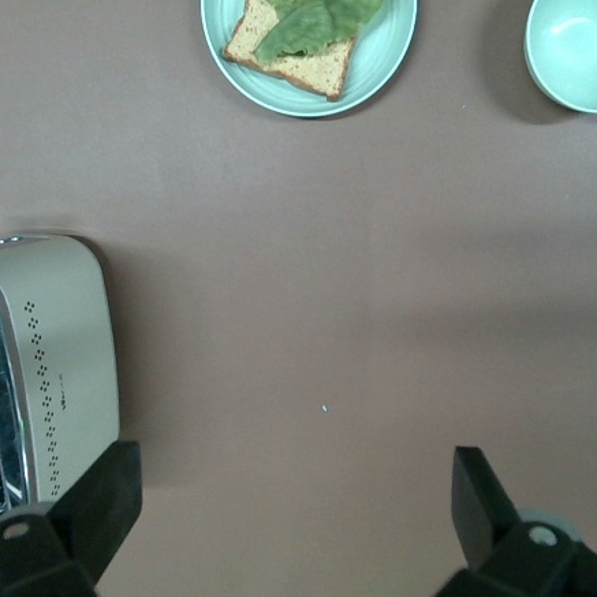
For the blue plate at (383, 44), what's the left/right correction for the gripper?
Right by 5.9 cm

lateral delta fingertips to the toaster at (3, 343)
Left by 23.1 cm

Along the line the hand is pointing, how far ahead of the fingertips does the toaster at (3, 343) lie?
Roughly 22.3 cm

Determine the axial distance between the fingertips and the bread slice at (321, 71).
Roughly 34.7 cm

